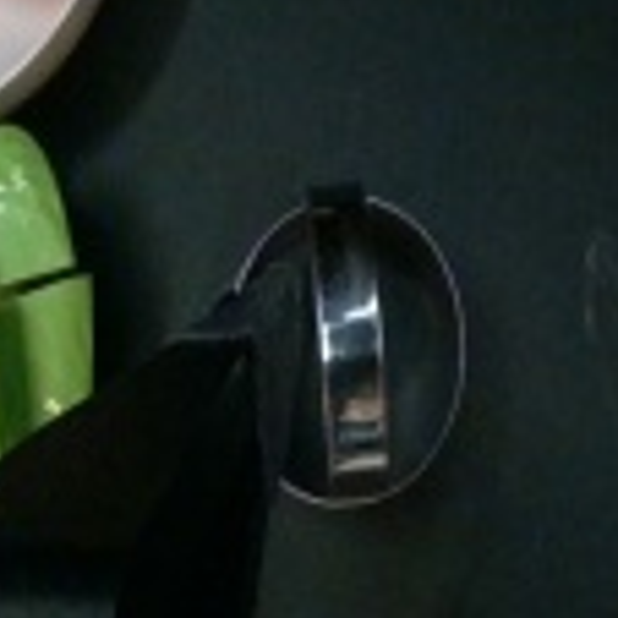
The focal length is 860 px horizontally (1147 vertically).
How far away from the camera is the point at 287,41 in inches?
12.17

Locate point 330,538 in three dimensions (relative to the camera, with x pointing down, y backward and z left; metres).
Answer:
(0.057, -0.294, -0.008)

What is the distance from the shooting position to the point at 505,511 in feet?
0.954

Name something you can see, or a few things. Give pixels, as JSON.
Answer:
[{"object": "small metal ring", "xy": [358, 352]}]

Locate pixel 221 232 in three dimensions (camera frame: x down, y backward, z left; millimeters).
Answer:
(-20, -304, 30)

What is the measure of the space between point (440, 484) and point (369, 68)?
11.2 centimetres

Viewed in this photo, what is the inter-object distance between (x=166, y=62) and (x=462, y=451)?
147 mm

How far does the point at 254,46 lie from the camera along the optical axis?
31.0 centimetres

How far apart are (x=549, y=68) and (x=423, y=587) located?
0.144 m

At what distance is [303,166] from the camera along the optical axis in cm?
30.5

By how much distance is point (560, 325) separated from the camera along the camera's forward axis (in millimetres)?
294

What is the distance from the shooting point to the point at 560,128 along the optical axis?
300 mm

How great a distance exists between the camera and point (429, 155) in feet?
0.992

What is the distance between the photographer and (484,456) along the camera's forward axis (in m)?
0.293
